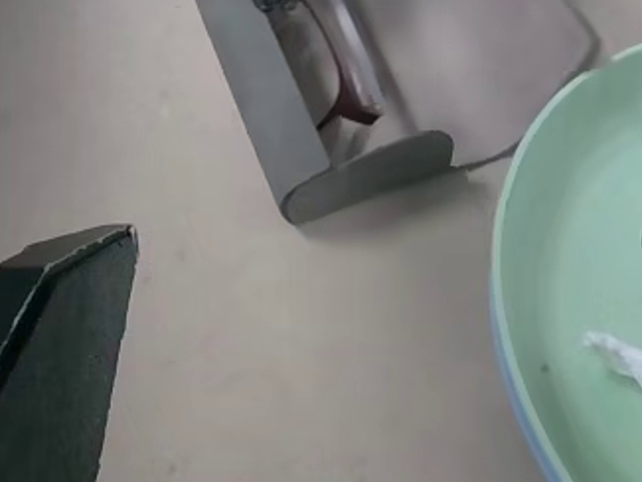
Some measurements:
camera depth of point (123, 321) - 10.2 centimetres.
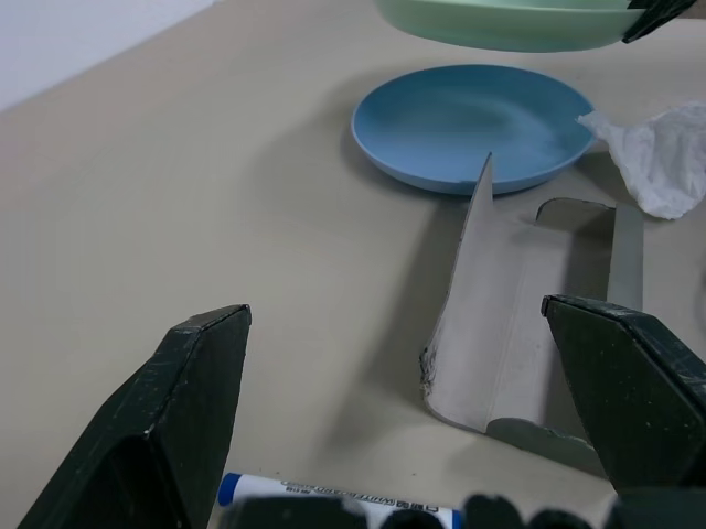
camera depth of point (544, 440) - 17.2 centimetres.
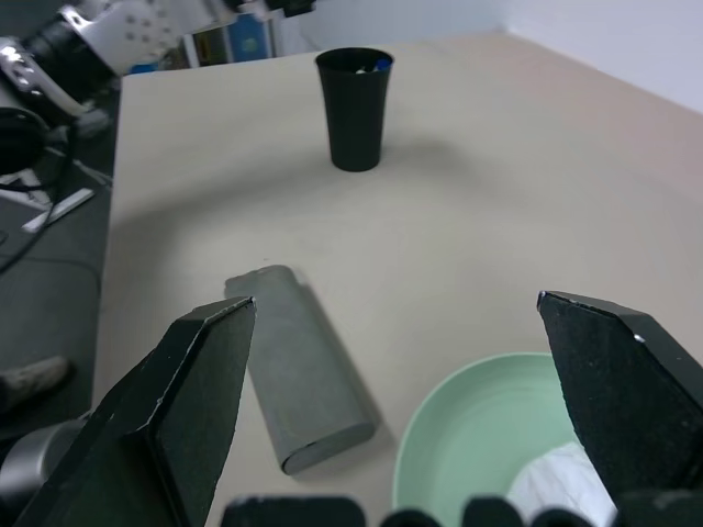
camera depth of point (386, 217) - 42.1 centimetres.
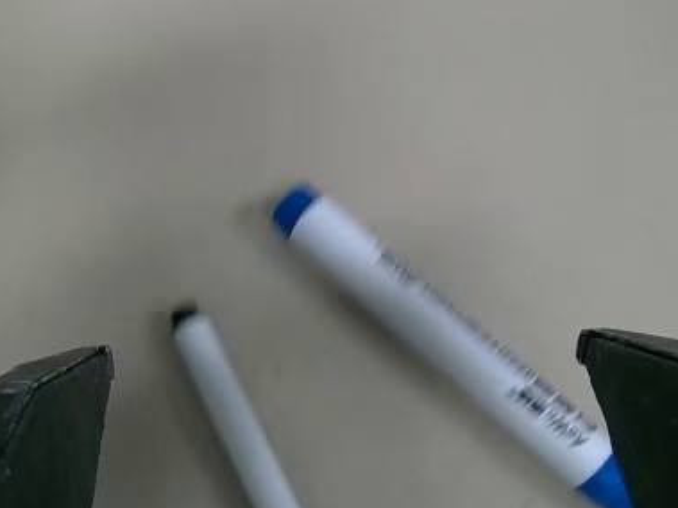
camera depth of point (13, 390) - 7.3 centimetres.
